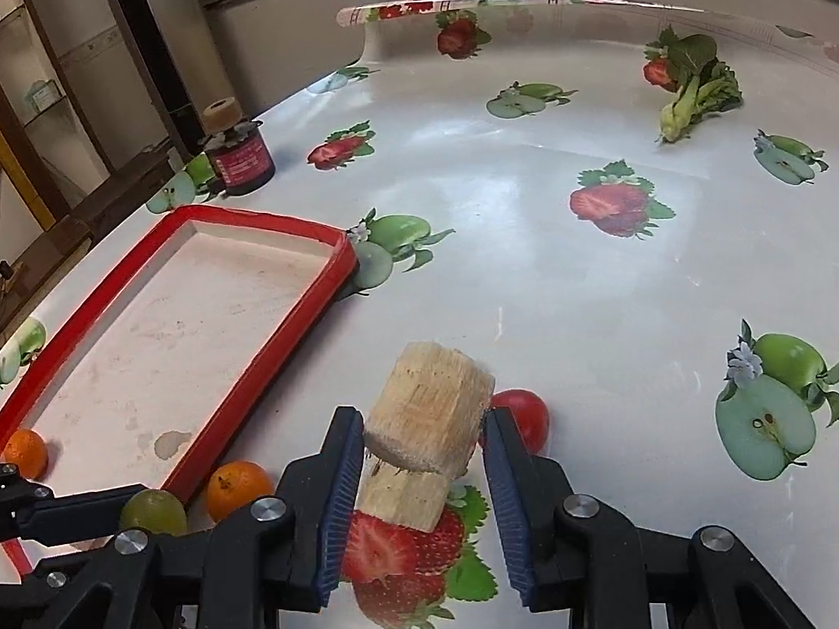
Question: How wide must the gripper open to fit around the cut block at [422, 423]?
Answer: approximately 2.7 centimetres

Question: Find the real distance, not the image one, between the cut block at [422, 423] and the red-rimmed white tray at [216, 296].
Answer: approximately 26.1 centimetres

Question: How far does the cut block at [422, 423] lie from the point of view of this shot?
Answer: approximately 11.2 centimetres

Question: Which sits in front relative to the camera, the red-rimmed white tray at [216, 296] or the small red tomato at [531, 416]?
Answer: the small red tomato

